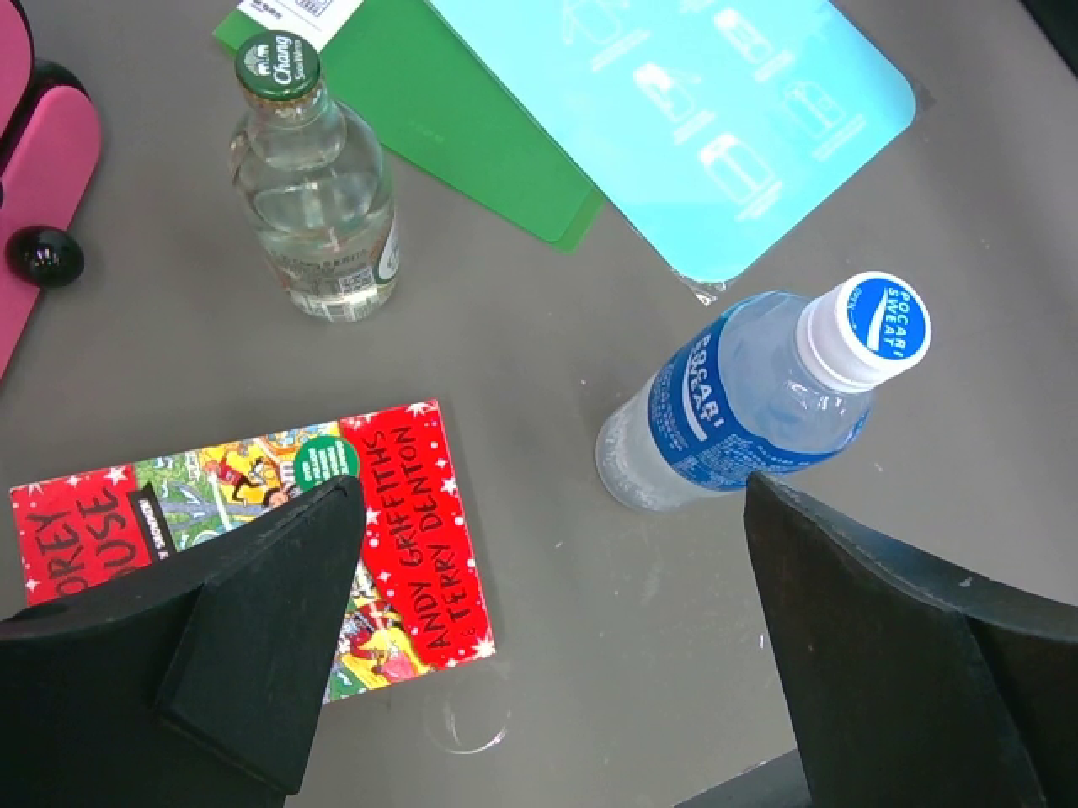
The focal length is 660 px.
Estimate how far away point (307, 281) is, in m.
0.303
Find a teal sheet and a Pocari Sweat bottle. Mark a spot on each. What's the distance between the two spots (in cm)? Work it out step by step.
Teal sheet: pixel (674, 101), depth: about 43.6 cm
Pocari Sweat bottle: pixel (758, 396), depth: about 21.0 cm
Gap in the image plane: about 20.0 cm
Depth gap = 43.6 - 21.0 = 22.6 cm
Distance = sqrt(gap in the image plane^2 + depth gap^2) = sqrt(20.0^2 + 22.6^2) = 30.2 cm
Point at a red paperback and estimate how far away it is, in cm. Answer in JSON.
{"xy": [418, 539], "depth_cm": 32.4}
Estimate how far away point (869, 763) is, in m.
0.088
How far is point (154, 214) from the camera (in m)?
0.363
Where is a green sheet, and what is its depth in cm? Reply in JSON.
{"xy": [457, 118], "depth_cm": 40.7}
